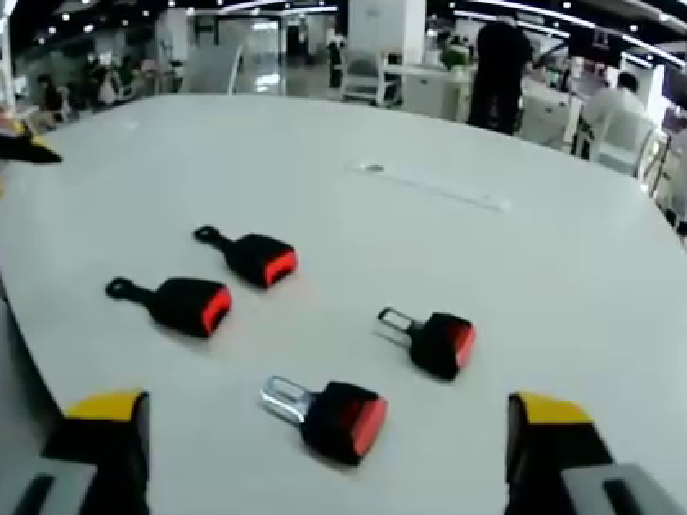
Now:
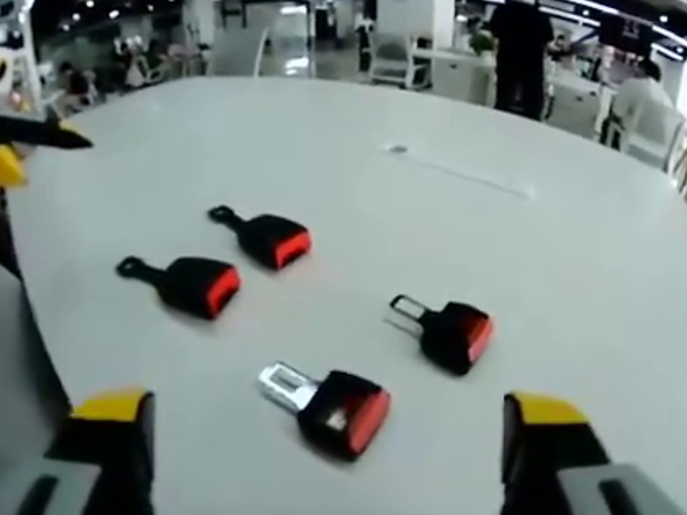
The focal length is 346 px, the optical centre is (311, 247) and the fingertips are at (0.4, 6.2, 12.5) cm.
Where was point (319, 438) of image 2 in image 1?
[322, 445]
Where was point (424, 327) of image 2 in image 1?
[412, 338]
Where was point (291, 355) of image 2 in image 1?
[287, 369]
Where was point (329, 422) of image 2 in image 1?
[331, 430]
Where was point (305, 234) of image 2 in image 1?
[292, 253]
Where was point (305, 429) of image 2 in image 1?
[307, 438]
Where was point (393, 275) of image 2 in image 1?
[376, 288]
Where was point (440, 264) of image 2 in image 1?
[422, 276]
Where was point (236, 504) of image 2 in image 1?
[244, 513]
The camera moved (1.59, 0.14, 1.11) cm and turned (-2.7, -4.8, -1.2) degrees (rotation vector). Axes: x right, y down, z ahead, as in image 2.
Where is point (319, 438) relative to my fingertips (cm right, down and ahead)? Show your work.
Match in image 1: (322, 445)
Lens distortion: noticeable, but triangulation still works here
Without the rotation = (322, 445) rotated by (2.7, 4.8, 1.2) degrees = (347, 425)
Shift in x = 347 − 319 = 28 px
Pixels from centre = 347 − 311 = 36 px
Depth = (focal length × move right − pixels from centre × move ahead) / shift = (346 × 1.59 − 36 × 1.11) / 28 = (550.14 − 39.96) / 28 = 510.18 / 28 = 18.2 cm
Right of the camera ≈ 0.5 cm
Down from the camera ≈ 11.3 cm
From the fingertips = (right, down, depth) − fingertips = (0.5, 11.3, 18.2) − (0.4, 6.2, 12.5) = (0.1, 5.1, 5.7) cm
Between the fingers? no
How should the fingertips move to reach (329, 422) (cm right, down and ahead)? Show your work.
Match in image 1: (331, 430)
Lens distortion: noticeable, but triangulation still works here
Without the rotation = (331, 430) rotated by (2.7, 4.8, 1.2) degrees = (356, 412)
Shift in x = 356 − 329 = 27 px
Pixels from centre = 356 − 311 = 45 px
Depth = (focal length × move right − pixels from centre × move ahead) / shift = (346 × 1.59 − 45 × 1.11) / 27 = (550.14 − 49.95) / 27 = 500.19 / 27 = 18.5 cm
Right of the camera ≈ 1.1 cm
Down from the camera ≈ 10.4 cm
From the fingertips = (right, down, depth) − fingertips = (1.1, 10.4, 18.5) − (0.4, 6.2, 12.5) = (0.7, 4.2, 6.0) cm
Between the fingers? no
